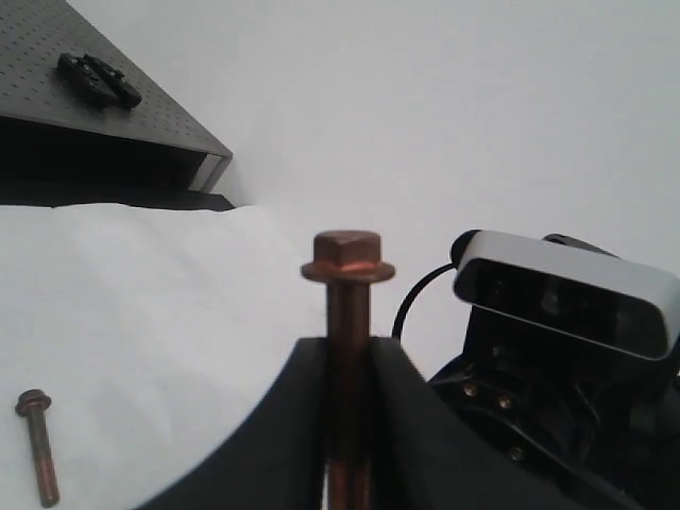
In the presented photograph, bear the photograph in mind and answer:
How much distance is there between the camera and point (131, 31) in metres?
0.938

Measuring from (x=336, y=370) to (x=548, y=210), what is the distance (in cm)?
63.0

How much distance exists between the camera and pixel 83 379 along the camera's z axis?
1.267ft

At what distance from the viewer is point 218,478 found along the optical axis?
0.066 m

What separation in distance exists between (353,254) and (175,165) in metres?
0.720

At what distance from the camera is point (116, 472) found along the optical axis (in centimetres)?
34.3

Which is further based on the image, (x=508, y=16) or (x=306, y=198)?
(x=306, y=198)

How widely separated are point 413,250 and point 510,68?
0.897 feet

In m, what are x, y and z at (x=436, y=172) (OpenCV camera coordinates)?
(0.133, -0.084, 0.733)

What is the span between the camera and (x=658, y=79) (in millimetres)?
617

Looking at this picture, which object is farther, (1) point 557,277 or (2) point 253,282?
(2) point 253,282

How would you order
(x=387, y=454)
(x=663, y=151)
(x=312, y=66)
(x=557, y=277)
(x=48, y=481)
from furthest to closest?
(x=312, y=66) → (x=663, y=151) → (x=48, y=481) → (x=557, y=277) → (x=387, y=454)

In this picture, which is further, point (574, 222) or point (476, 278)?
point (574, 222)

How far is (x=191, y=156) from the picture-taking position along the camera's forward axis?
78.8cm

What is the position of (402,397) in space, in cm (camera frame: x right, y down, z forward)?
(1.0, 2.8, 8.8)

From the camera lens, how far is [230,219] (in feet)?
2.562

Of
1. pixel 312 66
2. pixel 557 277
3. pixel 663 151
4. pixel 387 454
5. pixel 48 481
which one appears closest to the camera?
pixel 387 454

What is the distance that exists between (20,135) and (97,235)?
127 mm

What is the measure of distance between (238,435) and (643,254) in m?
0.668

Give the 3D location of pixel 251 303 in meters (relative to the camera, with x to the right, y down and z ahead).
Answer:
(-0.107, 0.085, 0.625)

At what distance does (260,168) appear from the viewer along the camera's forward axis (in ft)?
2.812

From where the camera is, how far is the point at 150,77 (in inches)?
36.63

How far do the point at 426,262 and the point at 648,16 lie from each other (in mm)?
400
